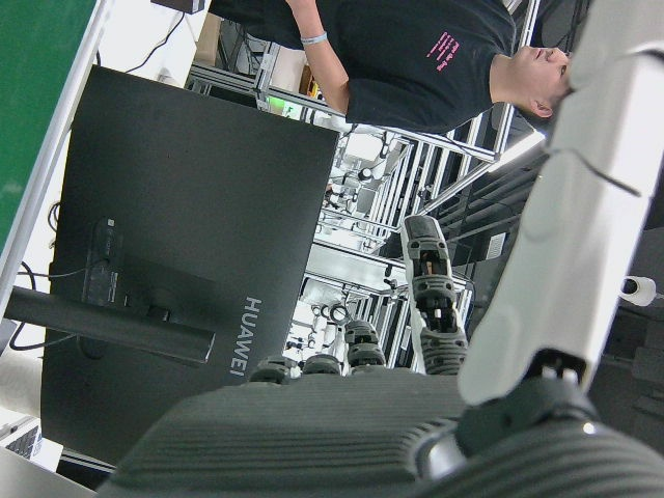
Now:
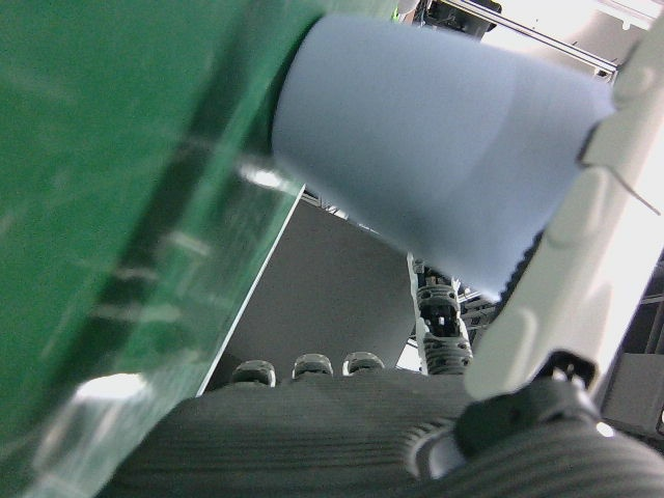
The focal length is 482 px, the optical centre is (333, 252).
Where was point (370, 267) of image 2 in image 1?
[268, 147]
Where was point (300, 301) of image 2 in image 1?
[206, 194]
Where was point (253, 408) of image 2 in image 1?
on the gripper
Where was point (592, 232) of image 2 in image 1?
moved
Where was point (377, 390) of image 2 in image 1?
on the gripper
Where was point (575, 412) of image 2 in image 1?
on the gripper
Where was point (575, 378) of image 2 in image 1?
on the gripper
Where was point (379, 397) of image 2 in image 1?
on the gripper
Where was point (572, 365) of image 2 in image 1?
on the gripper
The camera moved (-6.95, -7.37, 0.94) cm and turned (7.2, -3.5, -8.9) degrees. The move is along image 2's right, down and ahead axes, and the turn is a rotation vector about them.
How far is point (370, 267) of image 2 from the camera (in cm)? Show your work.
Same point in image 1: (268, 147)
Lens distortion: small
With the camera's turn undone = (268, 147) rotated by (-7.2, 3.5, 8.9) degrees = (311, 203)
Disparity in y = 203 − 267 = -64 px
Pixels from centre = 203 − 252 = -49 px
Depth = (focal length × move down − pixels from centre × move ahead) / disparity = (482 × (-7.37) − (-49) × 0.94) / (-64) = (-3552.34 − (-46.06)) / (-64) = -3506.28 / (-64) = 54.8 cm
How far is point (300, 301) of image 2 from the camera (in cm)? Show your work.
Same point in image 1: (206, 194)
Lens distortion: small
With the camera's turn undone = (206, 194) rotated by (-7.2, 3.5, 8.9) degrees = (244, 239)
Disparity in y = 239 − 301 = -62 px
Pixels from centre = 239 − 252 = -13 px
Depth = (focal length × move down − pixels from centre × move ahead) / disparity = (482 × (-7.37) − (-13) × 0.94) / (-62) = (-3552.34 − (-12.22)) / (-62) = -3540.12 / (-62) = 57.1 cm
